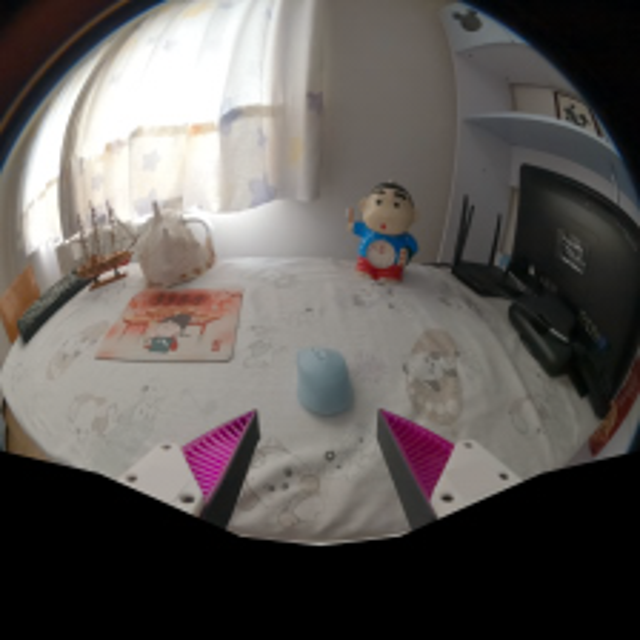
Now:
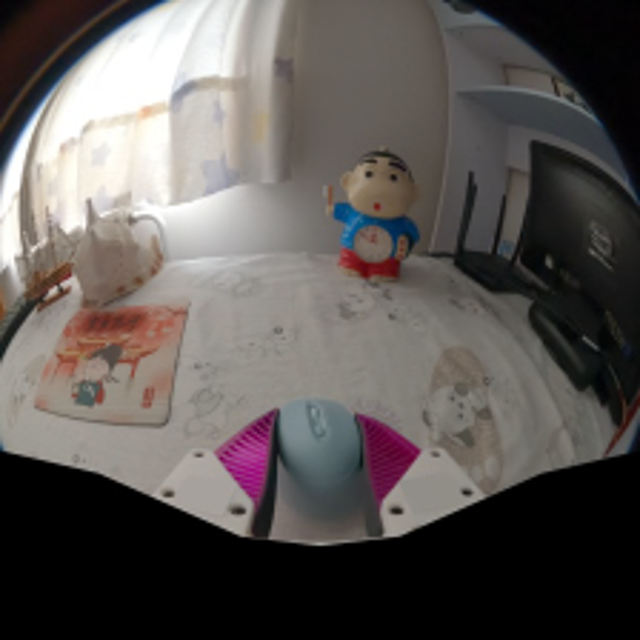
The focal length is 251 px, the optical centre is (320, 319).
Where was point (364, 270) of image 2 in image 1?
[374, 273]
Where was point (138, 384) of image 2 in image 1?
[207, 338]
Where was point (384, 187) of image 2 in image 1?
[389, 211]
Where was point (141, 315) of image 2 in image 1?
[204, 295]
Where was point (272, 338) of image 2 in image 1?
[305, 314]
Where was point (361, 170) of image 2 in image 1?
[373, 198]
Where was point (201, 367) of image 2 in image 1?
[255, 328]
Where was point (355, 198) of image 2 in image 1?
[368, 219]
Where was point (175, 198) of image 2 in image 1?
[225, 207]
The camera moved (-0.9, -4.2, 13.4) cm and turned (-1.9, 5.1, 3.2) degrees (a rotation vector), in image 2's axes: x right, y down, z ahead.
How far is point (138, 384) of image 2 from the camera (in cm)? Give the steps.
In image 1: (207, 338)
Lens distortion: too large to triangulate
Estimated depth ≈ 20.5 cm
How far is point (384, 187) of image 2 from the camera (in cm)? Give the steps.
In image 1: (389, 211)
Lens distortion: too large to triangulate
Estimated depth ≈ 31.1 cm
